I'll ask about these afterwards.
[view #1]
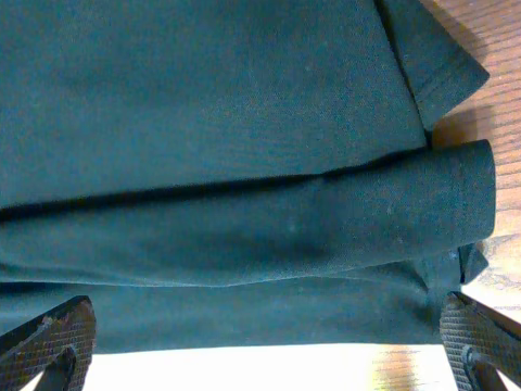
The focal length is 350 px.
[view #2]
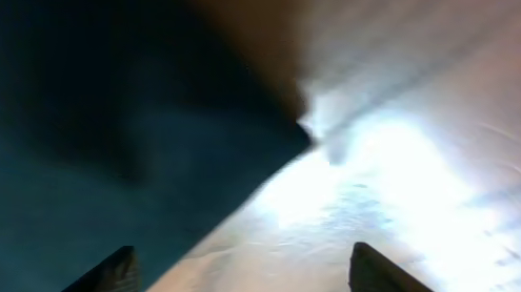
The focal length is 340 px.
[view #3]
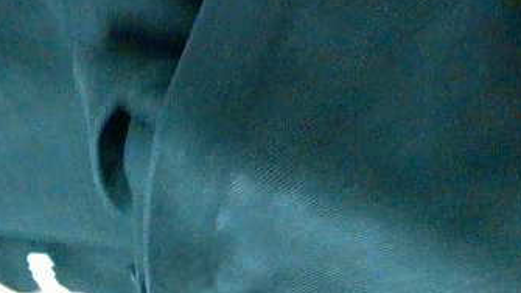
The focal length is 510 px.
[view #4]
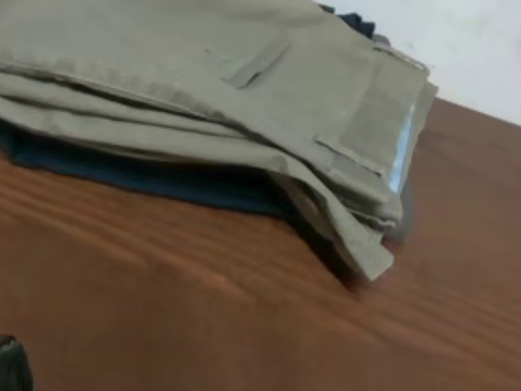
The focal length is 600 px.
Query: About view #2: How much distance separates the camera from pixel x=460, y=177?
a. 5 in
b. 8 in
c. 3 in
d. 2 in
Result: a.
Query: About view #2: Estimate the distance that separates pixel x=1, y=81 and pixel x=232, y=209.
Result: 3 in
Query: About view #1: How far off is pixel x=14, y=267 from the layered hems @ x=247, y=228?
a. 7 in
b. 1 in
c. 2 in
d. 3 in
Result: a.
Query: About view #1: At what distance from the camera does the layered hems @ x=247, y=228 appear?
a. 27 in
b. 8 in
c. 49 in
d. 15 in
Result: b.
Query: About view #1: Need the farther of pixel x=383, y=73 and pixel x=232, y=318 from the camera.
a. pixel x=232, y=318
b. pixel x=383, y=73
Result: a.
